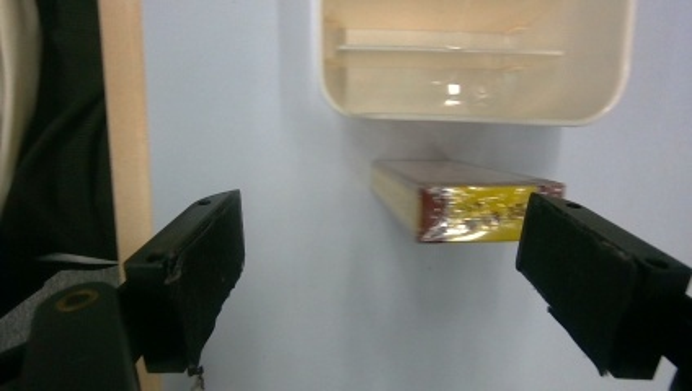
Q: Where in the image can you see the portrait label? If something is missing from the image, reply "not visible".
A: not visible
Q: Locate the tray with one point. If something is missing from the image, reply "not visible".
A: [477, 98]
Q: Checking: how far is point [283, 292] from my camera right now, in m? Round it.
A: 0.27
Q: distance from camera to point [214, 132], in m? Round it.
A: 0.24
